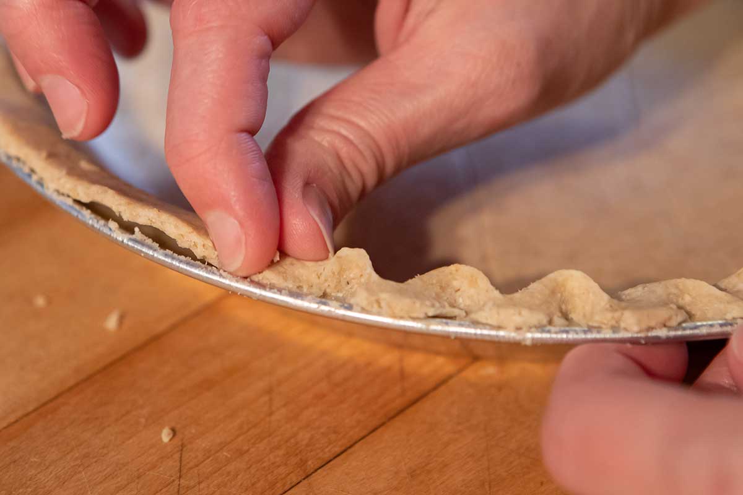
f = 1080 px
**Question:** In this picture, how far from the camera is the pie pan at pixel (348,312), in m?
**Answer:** 0.251m

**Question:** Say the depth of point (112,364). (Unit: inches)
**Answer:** 11.7in

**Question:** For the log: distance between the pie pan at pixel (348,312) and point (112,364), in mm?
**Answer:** 83mm

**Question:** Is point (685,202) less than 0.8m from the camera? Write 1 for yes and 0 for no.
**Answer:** 1

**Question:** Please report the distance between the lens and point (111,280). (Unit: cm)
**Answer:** 32.4cm

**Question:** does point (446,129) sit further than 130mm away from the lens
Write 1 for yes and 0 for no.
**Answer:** 1

